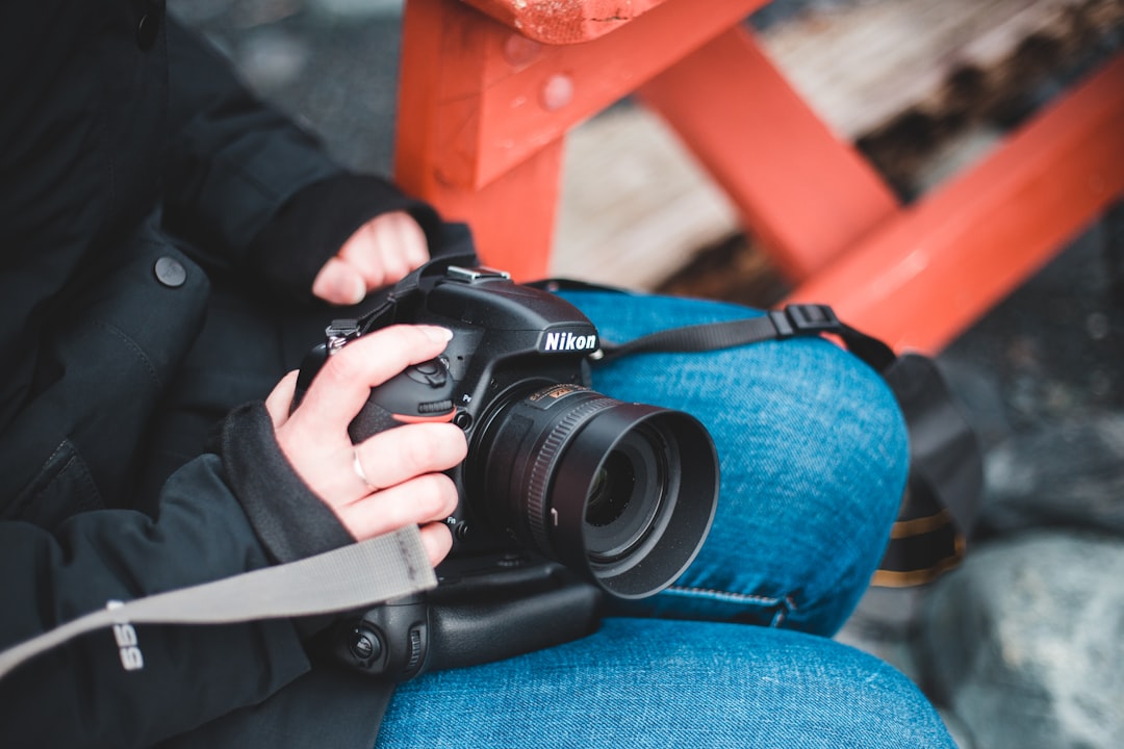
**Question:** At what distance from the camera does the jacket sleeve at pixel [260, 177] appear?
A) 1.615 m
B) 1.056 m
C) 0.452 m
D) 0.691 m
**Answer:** D)

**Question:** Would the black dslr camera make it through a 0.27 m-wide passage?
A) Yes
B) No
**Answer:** A)

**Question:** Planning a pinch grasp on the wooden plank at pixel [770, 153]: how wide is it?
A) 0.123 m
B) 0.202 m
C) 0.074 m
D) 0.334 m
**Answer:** C)

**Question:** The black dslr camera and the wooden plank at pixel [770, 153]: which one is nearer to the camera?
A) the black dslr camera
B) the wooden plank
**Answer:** A)

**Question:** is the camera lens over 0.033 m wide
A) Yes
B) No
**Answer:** A)

